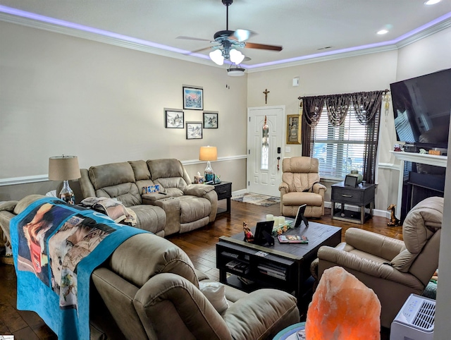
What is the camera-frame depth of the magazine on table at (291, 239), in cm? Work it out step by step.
Edge pixels: (277, 239), (308, 239)
Actual size across the line of sight ≈ 29.8 cm
Size in pixels = 308 − 277 = 31 px
Focal length ≈ 300 px
Depth = focal length × actual size / size in pixels = 300 × 29.8 / 31 = 288.4 cm
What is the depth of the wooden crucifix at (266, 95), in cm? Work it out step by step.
Edge pixels: (268, 90), (265, 104)
Actual size across the line of sight ≈ 31.5 cm
Size in pixels = √((268 − 265)² + (104 − 90)²) = 14 px
Depth = focal length × actual size / size in pixels = 300 × 31.5 / 14 = 675.0 cm
